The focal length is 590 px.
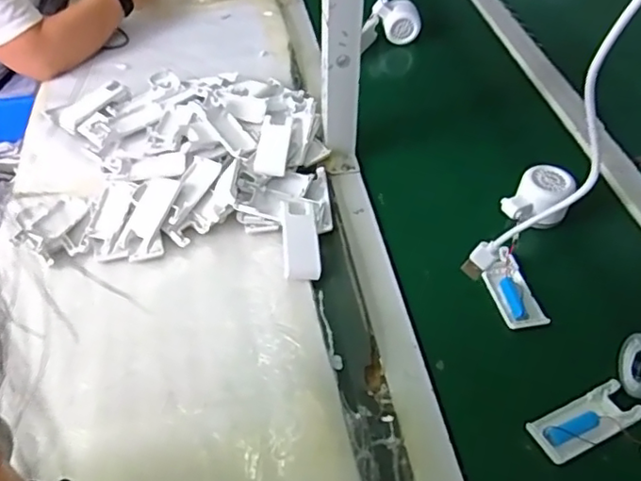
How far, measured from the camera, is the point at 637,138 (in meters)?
0.985

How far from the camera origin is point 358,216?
2.366 ft

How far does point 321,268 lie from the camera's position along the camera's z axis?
2.152 feet

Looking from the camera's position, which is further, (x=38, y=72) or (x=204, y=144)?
(x=38, y=72)

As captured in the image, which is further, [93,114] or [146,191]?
[93,114]

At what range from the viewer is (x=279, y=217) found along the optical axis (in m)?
0.679

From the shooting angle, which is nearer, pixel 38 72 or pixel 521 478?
pixel 521 478

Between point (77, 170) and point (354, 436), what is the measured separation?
492 mm

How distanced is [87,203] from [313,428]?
393 mm

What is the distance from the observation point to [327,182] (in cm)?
74.9

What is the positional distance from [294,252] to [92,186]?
10.75 inches

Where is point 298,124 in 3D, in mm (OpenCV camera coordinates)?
(-29, -151, 767)

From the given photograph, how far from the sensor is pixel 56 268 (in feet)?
2.101

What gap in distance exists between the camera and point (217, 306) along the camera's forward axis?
0.620m

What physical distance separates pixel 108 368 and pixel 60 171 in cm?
31.4

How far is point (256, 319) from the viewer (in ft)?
2.003

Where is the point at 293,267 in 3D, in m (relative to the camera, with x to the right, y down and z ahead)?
(-0.030, 0.030, 0.647)

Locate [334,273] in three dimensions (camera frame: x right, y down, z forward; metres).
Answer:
(0.015, 0.037, 0.654)

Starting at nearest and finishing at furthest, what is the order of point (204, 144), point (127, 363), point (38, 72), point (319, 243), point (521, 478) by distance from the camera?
point (521, 478) < point (127, 363) < point (319, 243) < point (204, 144) < point (38, 72)

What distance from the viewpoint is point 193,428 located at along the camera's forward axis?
52.0 centimetres

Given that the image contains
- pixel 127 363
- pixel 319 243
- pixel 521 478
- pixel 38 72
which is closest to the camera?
pixel 521 478

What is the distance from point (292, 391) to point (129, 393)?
0.156 metres

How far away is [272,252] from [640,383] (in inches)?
14.99
